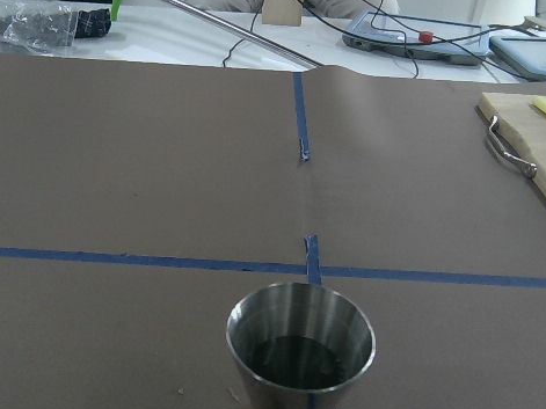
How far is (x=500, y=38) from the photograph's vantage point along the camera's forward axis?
3.844 feet

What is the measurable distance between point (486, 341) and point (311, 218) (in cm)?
15.9

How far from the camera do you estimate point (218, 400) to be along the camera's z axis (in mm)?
287

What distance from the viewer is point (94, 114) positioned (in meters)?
0.571

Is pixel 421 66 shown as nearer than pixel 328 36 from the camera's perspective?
Yes

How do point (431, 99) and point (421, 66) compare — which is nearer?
point (431, 99)

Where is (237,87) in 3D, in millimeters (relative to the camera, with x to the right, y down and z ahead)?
(-44, -143, 657)

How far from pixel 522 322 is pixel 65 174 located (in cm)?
37.4

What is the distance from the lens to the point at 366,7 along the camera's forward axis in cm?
143.9

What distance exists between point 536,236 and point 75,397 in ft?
1.162

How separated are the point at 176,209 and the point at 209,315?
0.122 metres

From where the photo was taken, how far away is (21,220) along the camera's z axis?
1.339 ft

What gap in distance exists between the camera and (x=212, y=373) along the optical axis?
11.85 inches

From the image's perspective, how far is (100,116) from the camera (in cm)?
56.7

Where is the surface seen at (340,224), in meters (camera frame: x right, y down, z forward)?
(0.053, 0.016, 0.430)

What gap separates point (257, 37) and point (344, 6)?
0.565 metres

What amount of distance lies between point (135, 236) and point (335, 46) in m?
0.868

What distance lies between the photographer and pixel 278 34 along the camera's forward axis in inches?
47.63

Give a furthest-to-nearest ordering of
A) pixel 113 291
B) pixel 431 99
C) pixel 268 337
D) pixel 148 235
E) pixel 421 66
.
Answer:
pixel 421 66 → pixel 431 99 → pixel 148 235 → pixel 113 291 → pixel 268 337

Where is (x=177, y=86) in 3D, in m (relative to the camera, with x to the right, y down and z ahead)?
(-0.115, -0.143, 0.650)

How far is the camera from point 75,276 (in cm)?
36.0

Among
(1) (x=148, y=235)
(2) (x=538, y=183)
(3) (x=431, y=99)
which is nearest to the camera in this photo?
(1) (x=148, y=235)

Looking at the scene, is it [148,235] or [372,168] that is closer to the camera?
[148,235]
